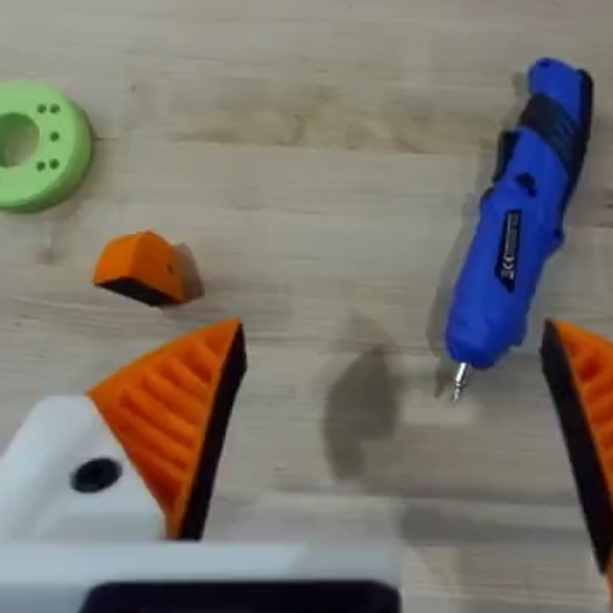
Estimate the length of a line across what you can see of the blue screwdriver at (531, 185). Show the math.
Actual span ~ 20.0 cm
Edges: (477, 367), (568, 66)
Apparent span = sqrt((568 - 477)**2 + (367 - 66)**2) = 314 px
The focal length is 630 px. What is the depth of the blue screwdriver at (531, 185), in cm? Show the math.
Depth = focal length * actual span / apparent span = 630 * 20.0 / 314 = 40.1 cm
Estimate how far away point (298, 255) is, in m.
0.421
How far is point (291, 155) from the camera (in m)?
0.430
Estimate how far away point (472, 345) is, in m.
0.372
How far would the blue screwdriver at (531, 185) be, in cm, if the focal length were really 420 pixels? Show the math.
Depth = focal length * actual span / apparent span = 420 * 20.0 / 314 = 26.8 cm
